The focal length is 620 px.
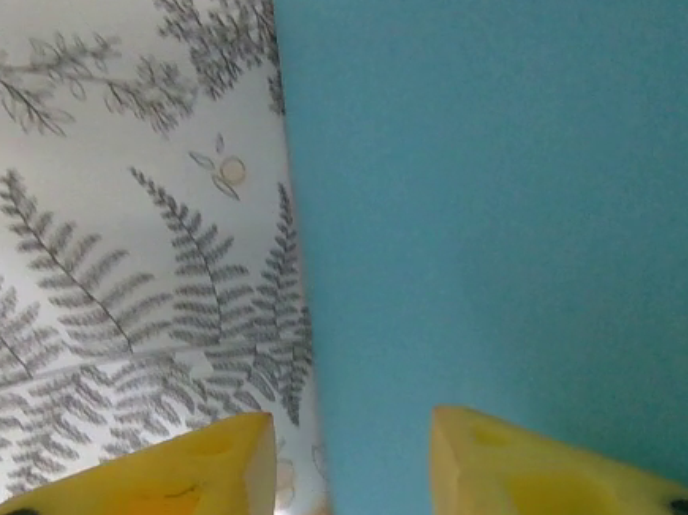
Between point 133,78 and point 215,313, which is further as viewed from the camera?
point 215,313

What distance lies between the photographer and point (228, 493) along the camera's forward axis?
6.9 centimetres

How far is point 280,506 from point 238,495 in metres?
0.146

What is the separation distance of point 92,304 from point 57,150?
0.131 ft

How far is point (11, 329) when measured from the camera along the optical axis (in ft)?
0.489

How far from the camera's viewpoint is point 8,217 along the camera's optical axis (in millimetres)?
143

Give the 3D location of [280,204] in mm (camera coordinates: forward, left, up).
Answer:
(183, 19, 16)

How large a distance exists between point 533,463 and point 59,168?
0.126m

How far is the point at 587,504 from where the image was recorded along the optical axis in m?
0.072

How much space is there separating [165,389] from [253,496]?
0.338 ft

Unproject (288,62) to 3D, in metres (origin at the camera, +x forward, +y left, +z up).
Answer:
(0.171, 0.016, 0.055)

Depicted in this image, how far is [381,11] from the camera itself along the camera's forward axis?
0.135 metres

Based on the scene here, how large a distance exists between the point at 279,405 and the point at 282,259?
1.85 inches

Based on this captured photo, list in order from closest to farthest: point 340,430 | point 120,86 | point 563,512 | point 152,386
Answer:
point 563,512 < point 120,86 < point 152,386 < point 340,430

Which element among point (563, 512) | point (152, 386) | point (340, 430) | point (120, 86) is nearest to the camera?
point (563, 512)

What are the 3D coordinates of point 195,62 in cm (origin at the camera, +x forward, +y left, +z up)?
(16.0, 4.0, 5.2)

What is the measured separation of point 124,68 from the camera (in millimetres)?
150

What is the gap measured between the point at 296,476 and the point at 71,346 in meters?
0.088

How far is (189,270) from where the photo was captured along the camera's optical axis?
171 millimetres

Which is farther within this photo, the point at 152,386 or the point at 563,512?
the point at 152,386

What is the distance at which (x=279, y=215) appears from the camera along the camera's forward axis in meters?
0.184

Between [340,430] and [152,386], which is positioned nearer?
[152,386]

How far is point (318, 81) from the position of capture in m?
0.162
